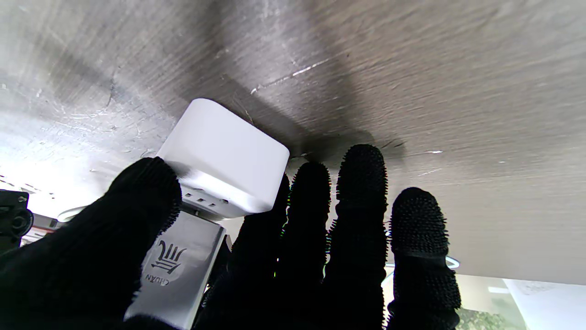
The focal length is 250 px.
Is the spot at pixel (142, 41) out past 40 mm from the camera? True or false?
=> true
Of the white charger block near (224, 156) and the spot at pixel (544, 212), which has the smaller depth?
=> white charger block near (224, 156)
Where along the depth axis is the spot at pixel (13, 13), counting from the camera (millimeters)? No need to be exact.
=> 72
Work out which of the spot at pixel (420, 97) and the spot at pixel (486, 158) is closer to the camera.
=> spot at pixel (420, 97)
If you stretched a string from the white charger block near (224, 156) straight to the spot at pixel (360, 160), how long would it be (millimeters)? No need to be exact.
=> 49
